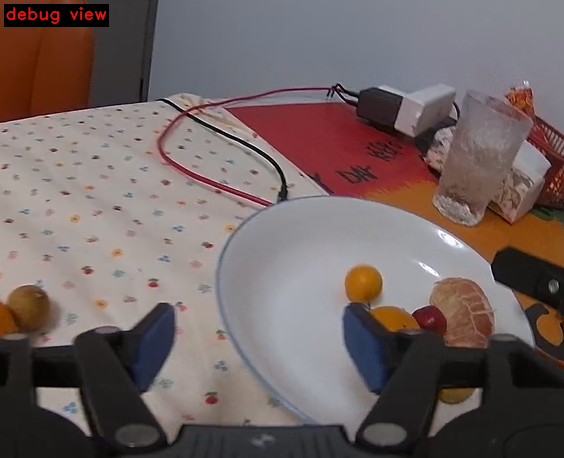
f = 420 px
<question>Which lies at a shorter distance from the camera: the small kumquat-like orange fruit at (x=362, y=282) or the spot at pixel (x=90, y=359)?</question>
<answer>The spot at pixel (x=90, y=359).</answer>
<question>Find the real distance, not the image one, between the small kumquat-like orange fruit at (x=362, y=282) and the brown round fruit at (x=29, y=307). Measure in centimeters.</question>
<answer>Approx. 20.4 cm.</answer>
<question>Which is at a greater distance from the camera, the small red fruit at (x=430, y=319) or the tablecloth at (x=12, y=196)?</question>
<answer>The tablecloth.</answer>
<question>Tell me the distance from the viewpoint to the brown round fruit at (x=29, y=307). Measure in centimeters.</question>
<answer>Approx. 19.8 cm.</answer>
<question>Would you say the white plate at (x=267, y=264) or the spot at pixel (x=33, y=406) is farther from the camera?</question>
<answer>The white plate at (x=267, y=264).</answer>
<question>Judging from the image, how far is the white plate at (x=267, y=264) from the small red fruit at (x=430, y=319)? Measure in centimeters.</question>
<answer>Approx. 11.1 cm.</answer>
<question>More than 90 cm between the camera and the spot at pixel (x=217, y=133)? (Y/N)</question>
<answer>N.</answer>
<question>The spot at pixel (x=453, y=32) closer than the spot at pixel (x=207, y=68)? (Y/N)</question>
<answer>Y.</answer>
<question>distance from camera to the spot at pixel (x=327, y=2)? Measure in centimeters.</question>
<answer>Approx. 95.4 cm.</answer>
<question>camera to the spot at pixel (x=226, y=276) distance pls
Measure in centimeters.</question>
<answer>Approx. 23.1 cm.</answer>
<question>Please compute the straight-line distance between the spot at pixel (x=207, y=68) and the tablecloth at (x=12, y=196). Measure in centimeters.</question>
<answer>Approx. 127.9 cm.</answer>
